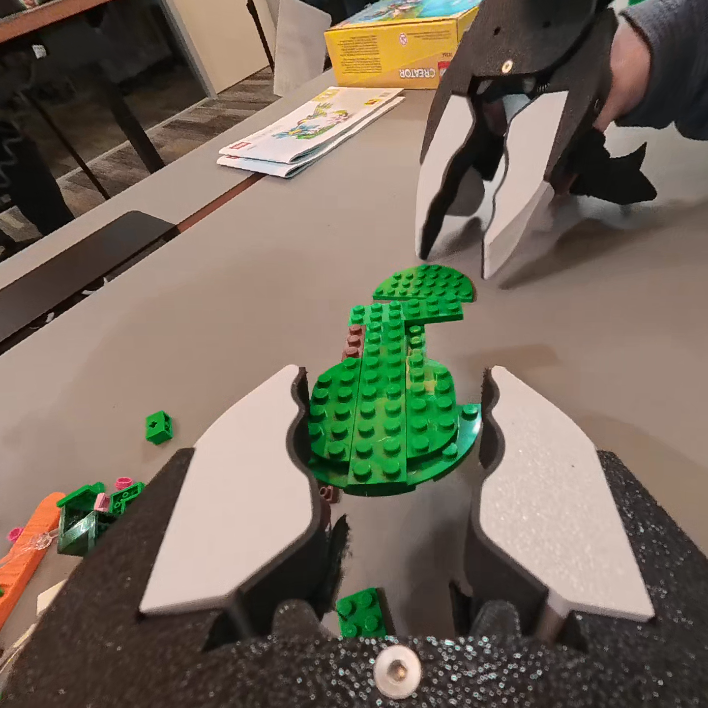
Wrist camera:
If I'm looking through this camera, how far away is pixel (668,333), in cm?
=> About 18.4 centimeters from the camera.
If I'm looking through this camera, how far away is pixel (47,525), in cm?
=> About 20.3 centimeters from the camera.
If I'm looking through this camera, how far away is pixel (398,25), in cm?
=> About 48.0 centimeters from the camera.
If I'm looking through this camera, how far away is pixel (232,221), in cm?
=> About 39.6 centimeters from the camera.
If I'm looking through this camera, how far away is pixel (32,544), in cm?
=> About 19.4 centimeters from the camera.
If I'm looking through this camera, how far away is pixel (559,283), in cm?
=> About 22.8 centimeters from the camera.
